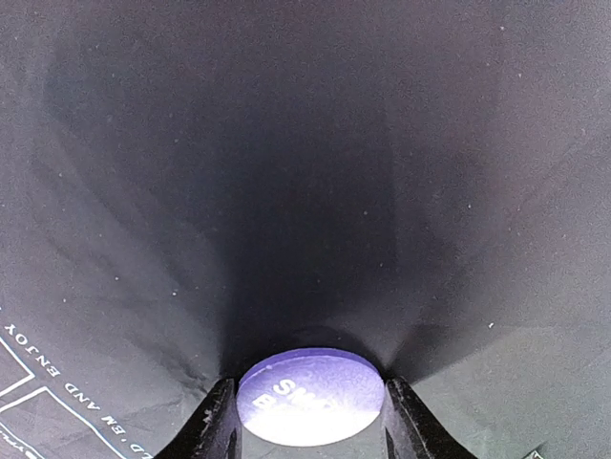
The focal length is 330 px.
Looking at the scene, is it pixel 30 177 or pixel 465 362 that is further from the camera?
pixel 465 362

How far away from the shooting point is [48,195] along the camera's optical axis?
0.070 metres

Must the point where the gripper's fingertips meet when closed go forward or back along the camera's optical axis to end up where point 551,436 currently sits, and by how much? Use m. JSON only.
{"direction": "forward", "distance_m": 0.020}

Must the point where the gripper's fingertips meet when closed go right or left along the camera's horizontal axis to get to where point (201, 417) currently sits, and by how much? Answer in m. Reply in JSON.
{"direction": "left", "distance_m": 0.028}

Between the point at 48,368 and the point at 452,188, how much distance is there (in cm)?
15.1

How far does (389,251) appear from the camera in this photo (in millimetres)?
76

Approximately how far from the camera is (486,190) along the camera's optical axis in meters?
0.072

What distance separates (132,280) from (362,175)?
6.5 cm

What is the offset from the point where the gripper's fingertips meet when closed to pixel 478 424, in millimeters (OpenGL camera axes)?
(67, -26, -8)

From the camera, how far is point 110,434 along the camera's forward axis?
102 millimetres

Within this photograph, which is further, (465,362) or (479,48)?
(465,362)

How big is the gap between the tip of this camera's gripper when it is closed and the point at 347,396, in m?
0.014

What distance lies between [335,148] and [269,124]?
15 mm

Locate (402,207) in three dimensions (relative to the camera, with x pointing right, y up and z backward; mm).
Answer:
(22, 5, -73)

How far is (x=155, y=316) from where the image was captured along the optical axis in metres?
0.082

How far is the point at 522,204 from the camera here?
7.3 cm

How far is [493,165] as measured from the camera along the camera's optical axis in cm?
7.0

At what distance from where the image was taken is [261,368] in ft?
0.273

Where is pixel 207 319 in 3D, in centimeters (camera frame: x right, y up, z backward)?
(-2.7, -2.4, -8.2)

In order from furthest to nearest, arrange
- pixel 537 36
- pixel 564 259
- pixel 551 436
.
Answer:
pixel 551 436 > pixel 564 259 > pixel 537 36

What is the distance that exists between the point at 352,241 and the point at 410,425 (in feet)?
0.160

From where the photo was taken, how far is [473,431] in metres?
0.103

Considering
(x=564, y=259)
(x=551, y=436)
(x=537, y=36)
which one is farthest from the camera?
(x=551, y=436)

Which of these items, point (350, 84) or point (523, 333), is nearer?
point (350, 84)

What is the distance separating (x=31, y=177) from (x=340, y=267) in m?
0.089

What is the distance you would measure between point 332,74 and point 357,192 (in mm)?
26

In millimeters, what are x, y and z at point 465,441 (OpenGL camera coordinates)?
(66, -89, -105)
